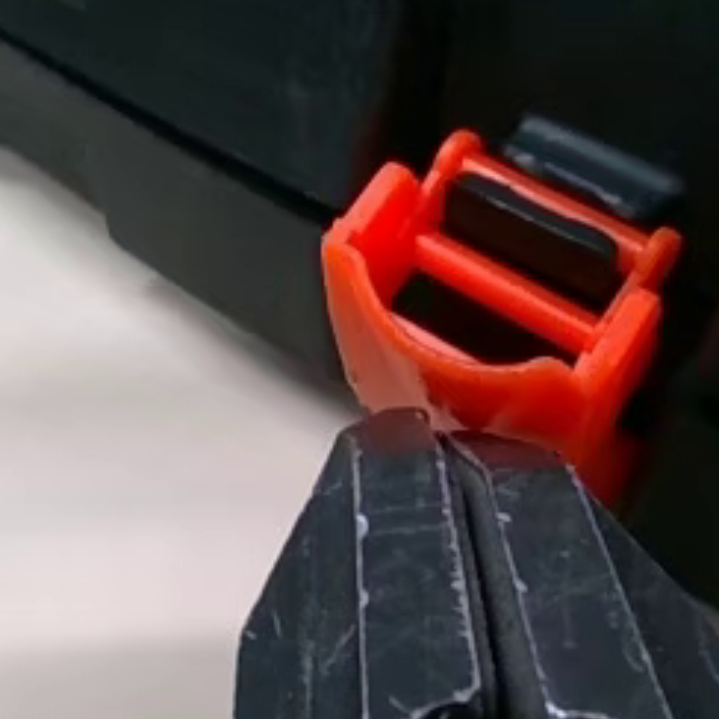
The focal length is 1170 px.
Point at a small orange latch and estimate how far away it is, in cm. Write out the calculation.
Pixel: (496, 307)
Edge pixels: (448, 429), (544, 185)
Size in the image = √((544 − 448)² + (429 − 185)²) = 262 px
Actual size ≈ 2.3 cm
Distance = focal length × actual size ÷ size in the image = 1170 × 2.3 ÷ 262 = 10.3 cm
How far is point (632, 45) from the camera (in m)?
0.099
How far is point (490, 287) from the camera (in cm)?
10.1
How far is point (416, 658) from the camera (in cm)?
6.3
